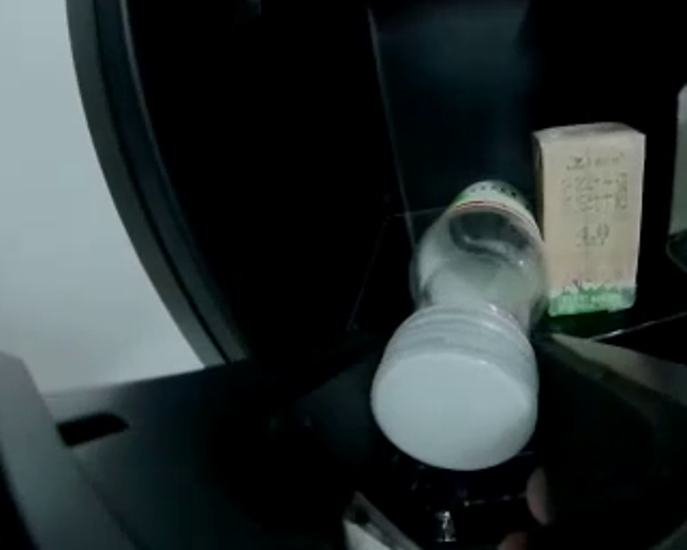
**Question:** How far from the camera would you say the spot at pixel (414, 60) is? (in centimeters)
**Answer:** 29.0 cm

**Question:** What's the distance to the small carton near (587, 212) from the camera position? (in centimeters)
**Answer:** 13.2 cm

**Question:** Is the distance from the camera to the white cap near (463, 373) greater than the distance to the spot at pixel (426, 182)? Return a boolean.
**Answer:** false

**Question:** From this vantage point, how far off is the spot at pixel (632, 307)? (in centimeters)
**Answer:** 15.0 cm

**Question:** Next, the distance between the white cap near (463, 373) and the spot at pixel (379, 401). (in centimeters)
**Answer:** 2.5 cm

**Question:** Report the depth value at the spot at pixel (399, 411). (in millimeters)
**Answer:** 88 mm

